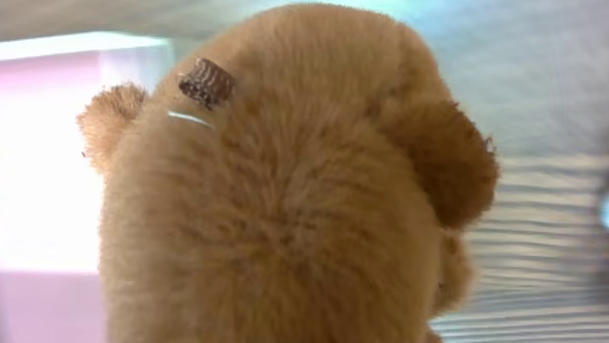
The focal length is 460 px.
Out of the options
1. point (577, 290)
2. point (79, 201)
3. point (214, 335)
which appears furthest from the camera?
point (79, 201)

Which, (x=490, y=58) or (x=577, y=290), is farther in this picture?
(x=577, y=290)

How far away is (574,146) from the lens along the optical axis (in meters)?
0.215

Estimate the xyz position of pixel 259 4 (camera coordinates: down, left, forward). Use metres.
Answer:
(-0.080, 0.022, 0.219)

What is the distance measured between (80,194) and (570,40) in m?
0.260

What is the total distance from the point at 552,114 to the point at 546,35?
3.5 cm

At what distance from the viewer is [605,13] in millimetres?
200

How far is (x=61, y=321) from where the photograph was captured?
0.280 m

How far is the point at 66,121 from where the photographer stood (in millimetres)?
246

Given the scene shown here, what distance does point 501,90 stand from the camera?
8.40 inches

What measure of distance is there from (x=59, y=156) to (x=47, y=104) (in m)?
0.030

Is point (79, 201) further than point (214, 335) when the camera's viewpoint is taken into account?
Yes

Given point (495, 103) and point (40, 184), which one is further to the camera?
point (40, 184)

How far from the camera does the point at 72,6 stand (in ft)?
0.758

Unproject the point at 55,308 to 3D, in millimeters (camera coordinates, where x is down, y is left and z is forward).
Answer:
(87, 158, 278)

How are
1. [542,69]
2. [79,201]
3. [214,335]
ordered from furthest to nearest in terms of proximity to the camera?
[79,201]
[542,69]
[214,335]

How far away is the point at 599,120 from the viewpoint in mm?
211

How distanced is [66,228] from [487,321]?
0.792 ft

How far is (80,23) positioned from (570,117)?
244 mm

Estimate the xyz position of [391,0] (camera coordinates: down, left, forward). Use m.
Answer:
(-0.078, -0.039, 0.210)

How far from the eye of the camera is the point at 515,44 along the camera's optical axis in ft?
0.682

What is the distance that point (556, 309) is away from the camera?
0.235 metres
